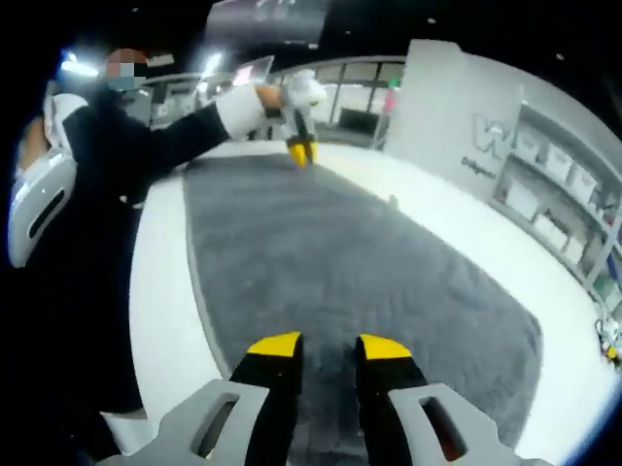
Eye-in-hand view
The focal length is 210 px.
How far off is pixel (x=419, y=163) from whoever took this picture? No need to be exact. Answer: approximately 255 centimeters
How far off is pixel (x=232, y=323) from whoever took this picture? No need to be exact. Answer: approximately 13 centimeters
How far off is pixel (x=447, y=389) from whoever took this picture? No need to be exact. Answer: approximately 5 centimeters
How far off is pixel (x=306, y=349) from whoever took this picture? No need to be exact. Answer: approximately 12 centimeters
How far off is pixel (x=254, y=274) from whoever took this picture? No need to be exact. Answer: approximately 17 centimeters
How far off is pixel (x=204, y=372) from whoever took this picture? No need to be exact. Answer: approximately 9 centimeters
